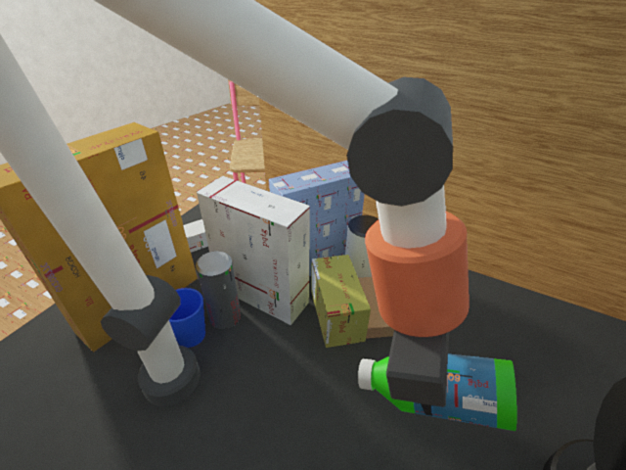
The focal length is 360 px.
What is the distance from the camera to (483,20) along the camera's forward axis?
668 millimetres

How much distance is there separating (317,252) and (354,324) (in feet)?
0.556

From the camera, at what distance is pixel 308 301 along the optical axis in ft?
2.119

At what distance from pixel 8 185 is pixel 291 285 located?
36.8cm

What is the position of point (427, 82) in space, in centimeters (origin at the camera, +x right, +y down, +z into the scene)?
(7.5, -10.0, 23.4)

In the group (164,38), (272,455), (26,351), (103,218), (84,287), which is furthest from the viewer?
(26,351)

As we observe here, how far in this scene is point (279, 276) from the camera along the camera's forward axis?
1.803 feet

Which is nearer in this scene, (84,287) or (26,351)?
(84,287)

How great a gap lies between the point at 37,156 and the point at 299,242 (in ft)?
1.057

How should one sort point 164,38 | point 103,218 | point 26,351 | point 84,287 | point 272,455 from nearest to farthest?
1. point 164,38
2. point 103,218
3. point 272,455
4. point 84,287
5. point 26,351

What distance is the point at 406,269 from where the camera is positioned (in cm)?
24.4

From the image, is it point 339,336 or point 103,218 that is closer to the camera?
point 103,218

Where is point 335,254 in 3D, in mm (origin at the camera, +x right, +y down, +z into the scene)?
(45, 37, 701)

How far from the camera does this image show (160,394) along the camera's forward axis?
0.479 m

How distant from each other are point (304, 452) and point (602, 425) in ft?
1.084

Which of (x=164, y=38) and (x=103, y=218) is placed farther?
(x=103, y=218)

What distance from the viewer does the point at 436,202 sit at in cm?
23.5

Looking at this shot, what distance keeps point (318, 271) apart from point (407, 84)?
0.405 m

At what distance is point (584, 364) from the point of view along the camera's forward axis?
1.834 feet

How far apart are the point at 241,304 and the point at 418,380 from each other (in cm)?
44.4

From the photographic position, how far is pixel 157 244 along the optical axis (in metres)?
0.584

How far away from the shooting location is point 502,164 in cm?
79.3

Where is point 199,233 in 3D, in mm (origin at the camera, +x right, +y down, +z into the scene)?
(-236, -3, 738)
